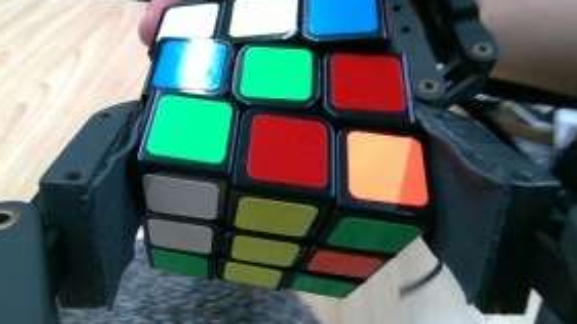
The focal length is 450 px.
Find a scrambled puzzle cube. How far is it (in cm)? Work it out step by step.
Position in the image: (284, 165)
Endpoints: (138, 160), (424, 133)
Apparent size = sqrt((424 - 138)^2 + (160 - 133)^2) = 287 px
Actual size: about 5.7 cm
Depth = focal length * actual size / apparent size = 450 * 5.7 / 287 = 8.9 cm
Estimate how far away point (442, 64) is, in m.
0.150
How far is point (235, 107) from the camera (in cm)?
9.1
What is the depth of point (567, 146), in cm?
122.4
